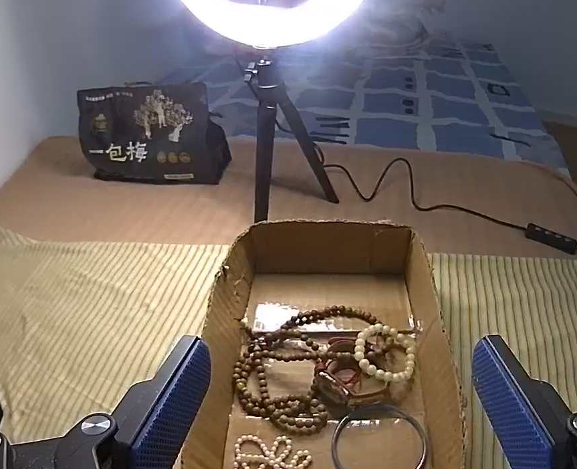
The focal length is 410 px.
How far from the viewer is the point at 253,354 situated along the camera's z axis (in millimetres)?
333

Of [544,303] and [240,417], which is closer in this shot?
[240,417]

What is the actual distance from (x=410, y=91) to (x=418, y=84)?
0.201ft

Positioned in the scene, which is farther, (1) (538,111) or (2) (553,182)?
(1) (538,111)

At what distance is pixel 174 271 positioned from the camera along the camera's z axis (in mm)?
439

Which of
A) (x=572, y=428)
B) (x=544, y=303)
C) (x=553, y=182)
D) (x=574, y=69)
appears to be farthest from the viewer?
(x=574, y=69)

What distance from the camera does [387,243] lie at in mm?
385

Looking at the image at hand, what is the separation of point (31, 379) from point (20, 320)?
91 mm

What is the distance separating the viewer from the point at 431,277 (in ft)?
1.050

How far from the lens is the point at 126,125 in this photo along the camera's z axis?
0.557 meters

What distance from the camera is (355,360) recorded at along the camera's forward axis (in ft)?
1.048

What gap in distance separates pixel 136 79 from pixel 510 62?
53.87 inches

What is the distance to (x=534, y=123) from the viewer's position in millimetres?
729

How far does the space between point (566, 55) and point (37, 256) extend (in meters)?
1.797

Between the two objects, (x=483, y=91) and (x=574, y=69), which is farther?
(x=574, y=69)

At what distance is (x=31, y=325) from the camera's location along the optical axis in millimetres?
387

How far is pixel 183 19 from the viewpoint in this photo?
3.705ft

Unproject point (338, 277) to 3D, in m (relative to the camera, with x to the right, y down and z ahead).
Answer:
(0.050, 0.043, 0.407)

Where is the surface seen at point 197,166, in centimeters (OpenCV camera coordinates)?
(-12.8, -9.4, 56.0)

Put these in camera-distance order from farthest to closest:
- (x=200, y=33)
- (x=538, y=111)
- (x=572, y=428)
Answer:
(x=538, y=111)
(x=200, y=33)
(x=572, y=428)

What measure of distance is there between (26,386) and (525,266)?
53.8 cm

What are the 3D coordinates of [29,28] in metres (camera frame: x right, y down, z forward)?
(-0.524, -0.394, 0.618)

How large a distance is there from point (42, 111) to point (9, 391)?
0.608 m
